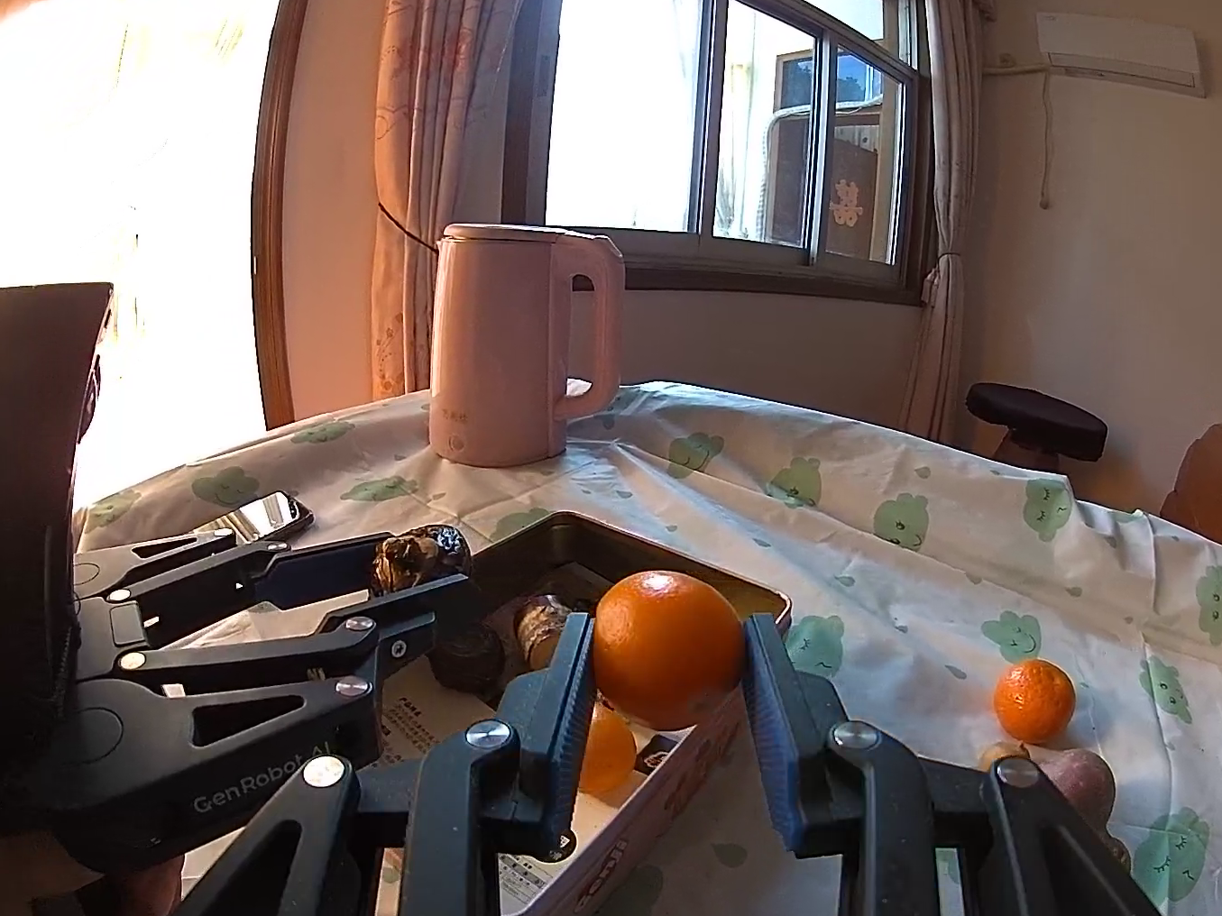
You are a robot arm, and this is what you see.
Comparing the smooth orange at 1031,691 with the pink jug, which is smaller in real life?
the smooth orange
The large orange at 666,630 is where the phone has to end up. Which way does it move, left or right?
right
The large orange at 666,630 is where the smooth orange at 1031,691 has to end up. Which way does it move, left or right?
left
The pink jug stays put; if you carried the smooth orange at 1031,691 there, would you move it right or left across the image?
left
